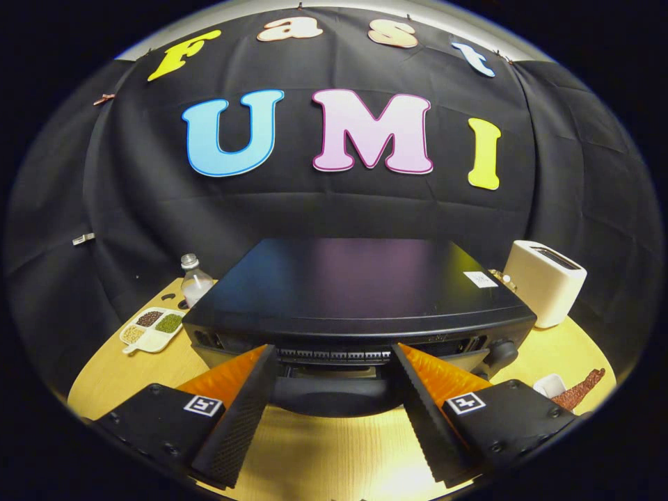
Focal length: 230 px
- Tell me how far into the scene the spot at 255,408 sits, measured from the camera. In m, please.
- ~0.081 meters
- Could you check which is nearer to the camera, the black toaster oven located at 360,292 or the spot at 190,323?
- The spot at 190,323
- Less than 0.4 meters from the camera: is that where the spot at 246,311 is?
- Yes
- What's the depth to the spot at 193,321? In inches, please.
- ~5.8 inches
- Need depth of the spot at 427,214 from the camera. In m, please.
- ~0.667 meters
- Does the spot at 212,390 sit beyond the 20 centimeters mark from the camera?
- No
